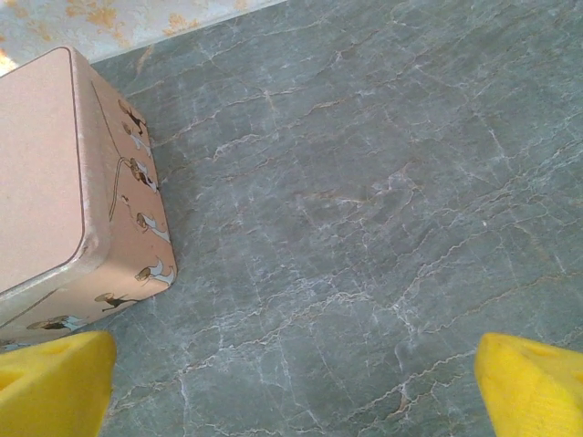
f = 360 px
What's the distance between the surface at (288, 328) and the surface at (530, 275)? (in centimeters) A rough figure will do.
approximately 15 cm
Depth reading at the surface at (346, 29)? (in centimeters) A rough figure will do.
approximately 31 cm
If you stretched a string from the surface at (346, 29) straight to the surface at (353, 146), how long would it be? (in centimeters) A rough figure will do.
approximately 12 cm
